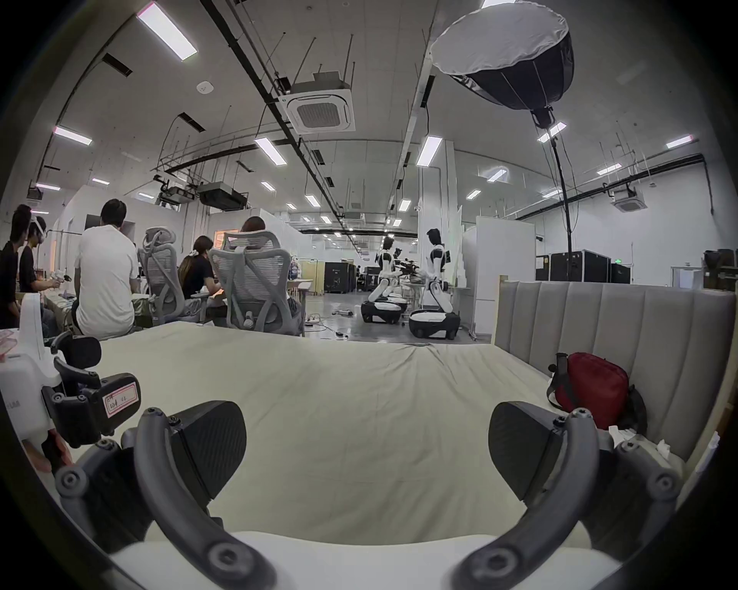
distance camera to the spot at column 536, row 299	28.1 in
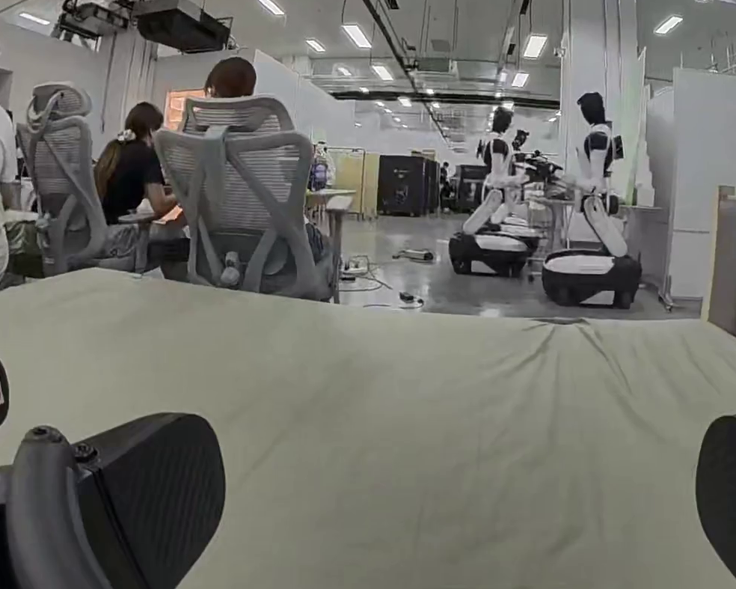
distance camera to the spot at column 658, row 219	105.5 in
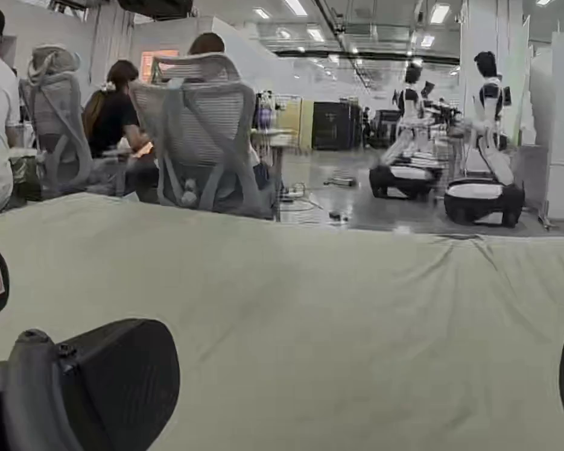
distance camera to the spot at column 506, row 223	95.3 in
